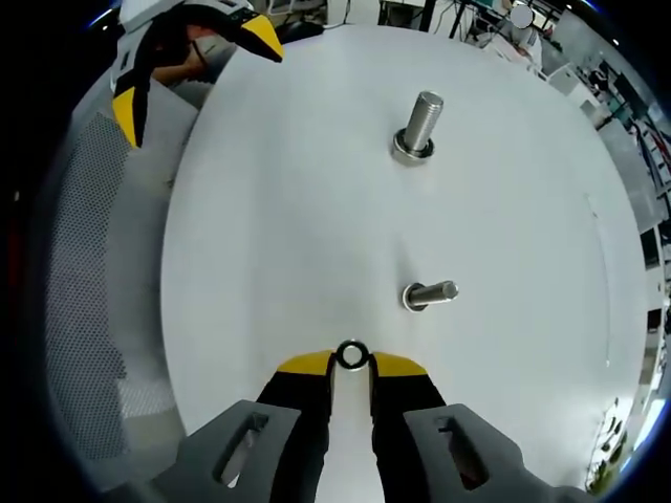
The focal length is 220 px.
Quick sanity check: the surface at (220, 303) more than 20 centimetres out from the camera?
no

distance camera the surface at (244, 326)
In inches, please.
~6 inches

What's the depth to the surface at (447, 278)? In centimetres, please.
~15 centimetres

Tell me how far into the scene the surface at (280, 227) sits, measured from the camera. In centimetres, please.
~16 centimetres

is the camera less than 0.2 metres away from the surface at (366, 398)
yes

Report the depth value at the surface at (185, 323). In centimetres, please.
~14 centimetres

